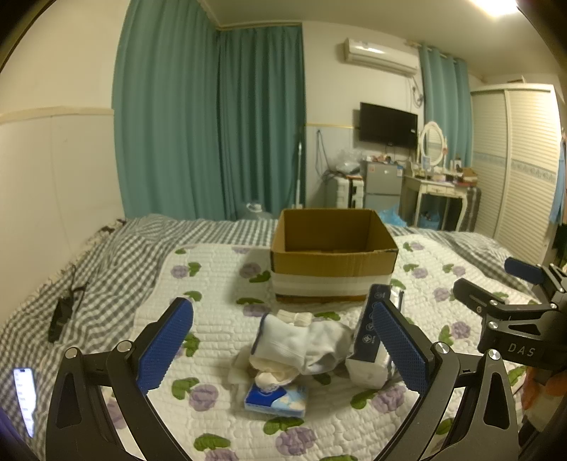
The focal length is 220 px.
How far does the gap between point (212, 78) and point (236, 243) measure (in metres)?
2.026

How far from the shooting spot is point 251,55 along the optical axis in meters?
1.736

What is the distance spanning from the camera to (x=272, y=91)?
1910mm

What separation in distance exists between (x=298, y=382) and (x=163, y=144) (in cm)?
135.0

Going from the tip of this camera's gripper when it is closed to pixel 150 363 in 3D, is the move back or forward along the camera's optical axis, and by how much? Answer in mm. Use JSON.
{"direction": "back", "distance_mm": 70}

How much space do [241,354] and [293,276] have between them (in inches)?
5.96

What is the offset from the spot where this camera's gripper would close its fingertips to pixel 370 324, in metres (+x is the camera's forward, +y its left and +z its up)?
(0.087, -0.100, -0.061)

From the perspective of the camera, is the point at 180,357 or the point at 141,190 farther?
the point at 141,190

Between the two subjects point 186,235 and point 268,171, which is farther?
point 268,171

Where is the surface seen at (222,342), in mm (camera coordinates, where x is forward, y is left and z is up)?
(308, 92, -162)

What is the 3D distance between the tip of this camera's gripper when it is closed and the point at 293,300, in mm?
275

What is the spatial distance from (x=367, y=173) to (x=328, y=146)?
55.1 cm

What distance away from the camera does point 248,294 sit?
1.378 ft

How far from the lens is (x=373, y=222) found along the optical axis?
0.473m

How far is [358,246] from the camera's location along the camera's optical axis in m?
0.522

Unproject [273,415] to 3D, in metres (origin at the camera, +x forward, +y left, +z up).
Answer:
(0.209, 0.010, -0.222)

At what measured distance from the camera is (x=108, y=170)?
618 mm

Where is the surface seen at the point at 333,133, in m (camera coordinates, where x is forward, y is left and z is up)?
(2.044, -0.547, 1.094)

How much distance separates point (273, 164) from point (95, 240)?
194.2 centimetres

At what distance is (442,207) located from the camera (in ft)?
7.045

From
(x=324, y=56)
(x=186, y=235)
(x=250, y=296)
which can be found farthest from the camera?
(x=324, y=56)

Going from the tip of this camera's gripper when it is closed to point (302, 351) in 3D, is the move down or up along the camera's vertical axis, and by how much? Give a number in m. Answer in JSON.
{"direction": "down", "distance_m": 0.099}

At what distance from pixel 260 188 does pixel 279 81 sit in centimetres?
122.2

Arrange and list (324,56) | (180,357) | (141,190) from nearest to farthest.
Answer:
(180,357)
(141,190)
(324,56)

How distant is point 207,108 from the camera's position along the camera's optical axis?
5.457 ft

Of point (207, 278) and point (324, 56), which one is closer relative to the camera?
point (207, 278)

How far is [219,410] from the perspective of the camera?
0.215 metres
